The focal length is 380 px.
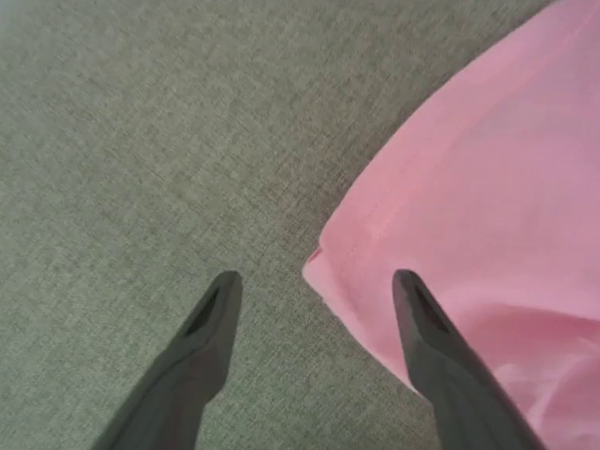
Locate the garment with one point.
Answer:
(537,189)

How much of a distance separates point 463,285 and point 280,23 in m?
0.136

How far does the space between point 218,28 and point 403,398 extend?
0.176m

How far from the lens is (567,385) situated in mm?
121

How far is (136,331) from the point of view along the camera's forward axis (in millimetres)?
163

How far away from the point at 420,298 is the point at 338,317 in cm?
6.5

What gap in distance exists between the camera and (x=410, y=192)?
0.150m

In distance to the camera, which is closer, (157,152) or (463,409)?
(463,409)

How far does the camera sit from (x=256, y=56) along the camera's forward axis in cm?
17.1

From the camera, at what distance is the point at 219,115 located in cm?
17.0

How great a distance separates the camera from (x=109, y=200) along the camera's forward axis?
0.573 feet

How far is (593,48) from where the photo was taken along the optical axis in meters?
0.141

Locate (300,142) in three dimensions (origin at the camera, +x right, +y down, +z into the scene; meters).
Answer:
(0.000, -0.034, 0.161)

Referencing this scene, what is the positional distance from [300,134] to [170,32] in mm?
82

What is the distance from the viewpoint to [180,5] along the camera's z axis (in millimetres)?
184

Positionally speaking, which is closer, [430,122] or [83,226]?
[430,122]

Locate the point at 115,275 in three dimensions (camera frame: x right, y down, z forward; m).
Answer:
(-0.078, 0.022, 0.168)

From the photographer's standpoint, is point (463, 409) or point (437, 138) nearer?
point (463, 409)
